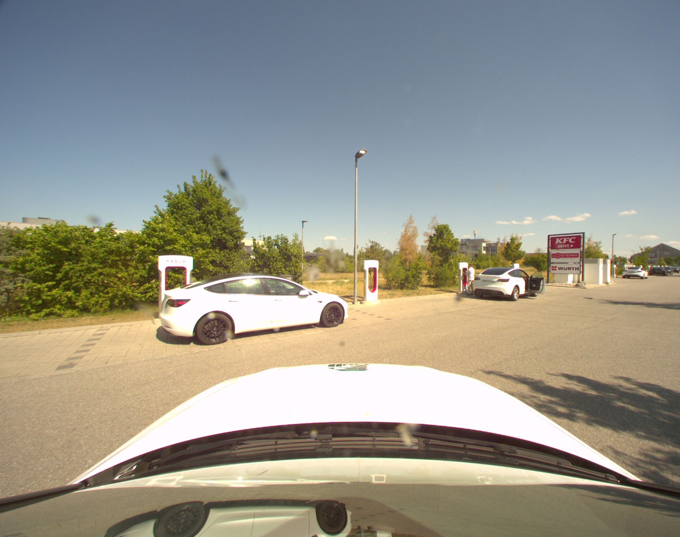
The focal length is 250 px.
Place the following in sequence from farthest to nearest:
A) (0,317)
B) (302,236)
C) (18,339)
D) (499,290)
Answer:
(302,236) > (499,290) > (0,317) > (18,339)

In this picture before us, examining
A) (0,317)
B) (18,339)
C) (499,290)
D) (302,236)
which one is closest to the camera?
(18,339)

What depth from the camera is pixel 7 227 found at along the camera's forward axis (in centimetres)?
722

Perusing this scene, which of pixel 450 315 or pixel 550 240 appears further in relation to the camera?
pixel 550 240

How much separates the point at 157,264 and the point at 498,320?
35.5 ft

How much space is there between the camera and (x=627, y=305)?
10571 mm

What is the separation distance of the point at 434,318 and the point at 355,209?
529 cm

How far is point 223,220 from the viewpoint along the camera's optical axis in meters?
12.1

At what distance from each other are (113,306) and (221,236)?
15.1ft

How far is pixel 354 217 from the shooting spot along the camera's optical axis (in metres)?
10.4

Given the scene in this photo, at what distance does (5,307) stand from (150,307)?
3.72 meters

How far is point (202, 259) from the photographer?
9.61 m

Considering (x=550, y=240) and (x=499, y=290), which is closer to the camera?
(x=499, y=290)

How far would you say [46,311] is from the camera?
768 cm

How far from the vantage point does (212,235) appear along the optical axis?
450 inches

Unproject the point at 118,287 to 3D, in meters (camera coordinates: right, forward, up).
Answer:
(-7.24, 8.13, -0.65)

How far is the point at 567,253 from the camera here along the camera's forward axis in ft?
70.6

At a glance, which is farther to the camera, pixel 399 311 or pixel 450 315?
pixel 399 311

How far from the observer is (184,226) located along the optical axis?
1112cm

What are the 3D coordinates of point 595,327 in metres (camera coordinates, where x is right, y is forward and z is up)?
(6.54, 6.64, -1.56)

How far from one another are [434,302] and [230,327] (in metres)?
8.85

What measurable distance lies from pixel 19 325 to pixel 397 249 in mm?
33405

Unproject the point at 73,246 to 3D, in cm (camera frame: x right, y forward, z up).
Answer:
(-766, 719, 56)
